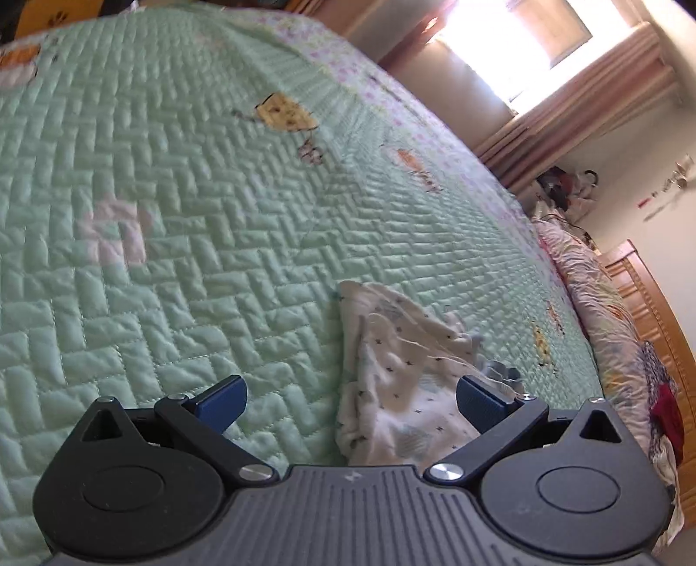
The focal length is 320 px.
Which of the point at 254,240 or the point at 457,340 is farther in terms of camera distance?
the point at 457,340

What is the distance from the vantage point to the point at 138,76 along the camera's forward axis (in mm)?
202

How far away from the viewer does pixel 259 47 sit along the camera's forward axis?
41.8 cm

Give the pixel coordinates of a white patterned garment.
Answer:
(404, 374)

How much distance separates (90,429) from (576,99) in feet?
9.03

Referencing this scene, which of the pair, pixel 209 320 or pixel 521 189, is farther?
pixel 521 189

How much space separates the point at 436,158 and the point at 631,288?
1656 millimetres

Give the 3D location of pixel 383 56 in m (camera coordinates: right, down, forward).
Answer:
(0.205, -1.574, 1.653)

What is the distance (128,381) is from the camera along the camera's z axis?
0.12m

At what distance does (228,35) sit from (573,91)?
2.45 metres

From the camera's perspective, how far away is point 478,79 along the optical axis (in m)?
1.76

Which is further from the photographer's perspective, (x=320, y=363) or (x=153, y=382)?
(x=320, y=363)

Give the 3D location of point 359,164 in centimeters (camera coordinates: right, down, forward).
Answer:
(1.0, -17.7, 39.6)

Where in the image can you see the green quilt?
(173, 217)

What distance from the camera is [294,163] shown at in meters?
0.30

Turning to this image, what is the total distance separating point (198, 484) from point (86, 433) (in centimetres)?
4.2

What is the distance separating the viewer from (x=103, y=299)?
12.7 centimetres

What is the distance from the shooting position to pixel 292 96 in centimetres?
37.8

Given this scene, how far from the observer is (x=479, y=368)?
12.39 inches
